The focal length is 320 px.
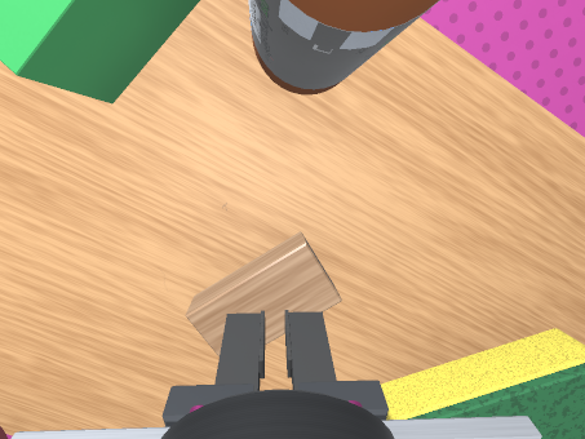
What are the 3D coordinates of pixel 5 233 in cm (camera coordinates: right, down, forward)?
(-14.0, 0.7, 14.9)

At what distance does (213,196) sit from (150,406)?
0.13 m

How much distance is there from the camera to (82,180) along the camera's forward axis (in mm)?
147

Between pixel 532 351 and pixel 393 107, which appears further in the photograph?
pixel 532 351

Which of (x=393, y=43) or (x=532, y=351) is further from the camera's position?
(x=532, y=351)

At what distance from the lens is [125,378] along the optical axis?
17.2cm

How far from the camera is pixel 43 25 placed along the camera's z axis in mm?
84

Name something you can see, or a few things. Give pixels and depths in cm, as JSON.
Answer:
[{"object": "block", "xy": [266, 289], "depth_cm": 14.4}, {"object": "sponge", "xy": [515, 385], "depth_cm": 16.0}]

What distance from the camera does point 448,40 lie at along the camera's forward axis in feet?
0.49

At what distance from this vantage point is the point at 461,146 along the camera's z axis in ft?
0.53

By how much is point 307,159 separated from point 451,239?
0.291ft

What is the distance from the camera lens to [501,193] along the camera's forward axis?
0.17 meters

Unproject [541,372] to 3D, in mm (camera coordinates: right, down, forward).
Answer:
(130, 80, 164)

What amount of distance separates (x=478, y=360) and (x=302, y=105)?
0.567 ft

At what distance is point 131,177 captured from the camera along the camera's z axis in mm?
149

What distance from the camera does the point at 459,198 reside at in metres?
0.17

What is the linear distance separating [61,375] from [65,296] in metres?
0.05
